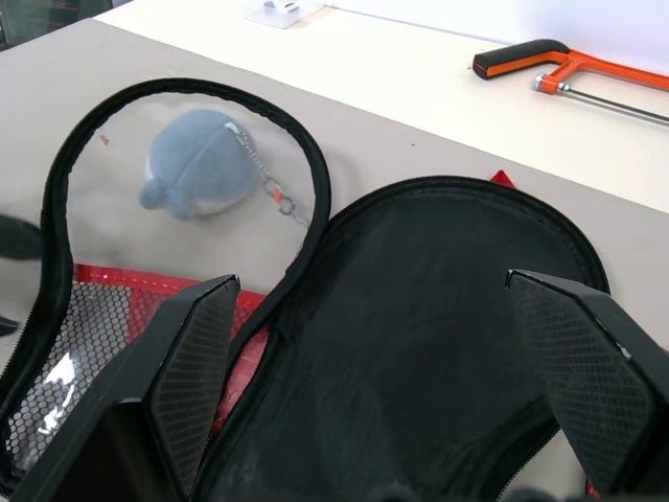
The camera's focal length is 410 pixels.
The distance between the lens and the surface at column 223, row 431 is 8.1 in.
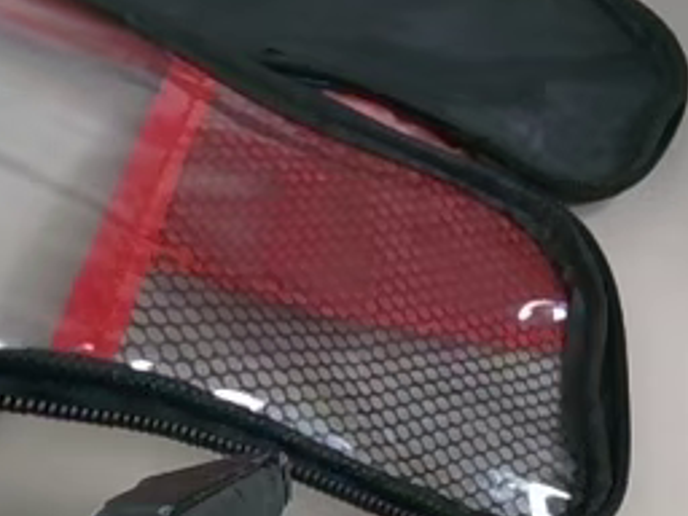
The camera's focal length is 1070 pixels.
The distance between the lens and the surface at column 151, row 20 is 10.5 in.
